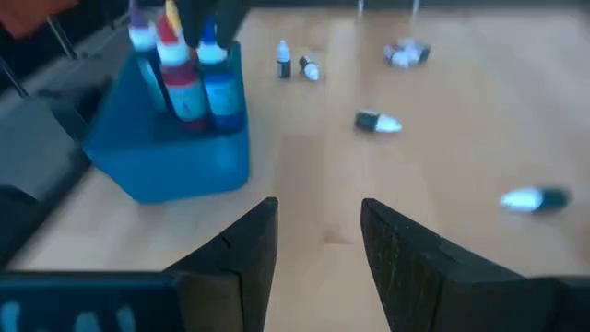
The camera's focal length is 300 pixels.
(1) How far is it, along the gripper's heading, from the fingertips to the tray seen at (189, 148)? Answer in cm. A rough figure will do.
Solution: 11cm
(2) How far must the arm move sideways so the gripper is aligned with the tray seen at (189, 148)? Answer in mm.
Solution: 88mm to the left
